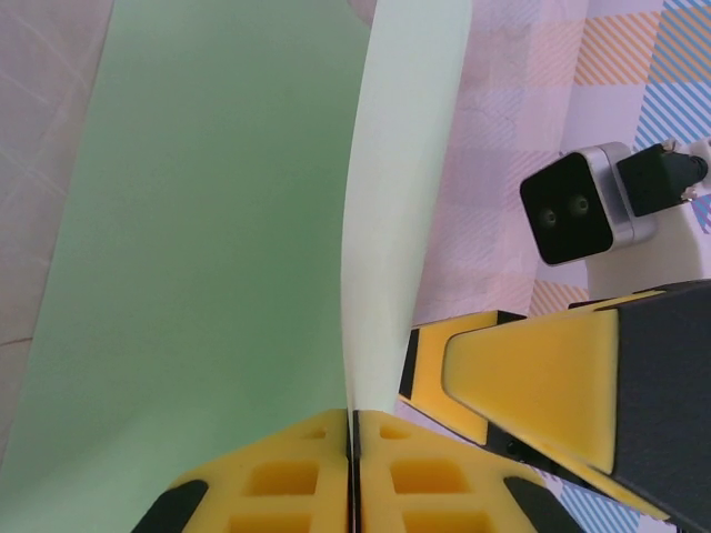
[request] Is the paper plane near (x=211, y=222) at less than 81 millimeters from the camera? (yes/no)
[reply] No.
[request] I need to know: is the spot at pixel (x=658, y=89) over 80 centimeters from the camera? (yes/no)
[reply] No.
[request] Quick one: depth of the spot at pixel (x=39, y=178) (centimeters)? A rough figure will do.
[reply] 7 centimeters.
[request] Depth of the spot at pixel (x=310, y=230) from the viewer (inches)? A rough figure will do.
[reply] 6 inches.
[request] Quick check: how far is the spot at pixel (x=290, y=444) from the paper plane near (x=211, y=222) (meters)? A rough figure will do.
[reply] 0.06 meters.
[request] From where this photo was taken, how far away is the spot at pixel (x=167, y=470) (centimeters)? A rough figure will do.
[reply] 11 centimeters.
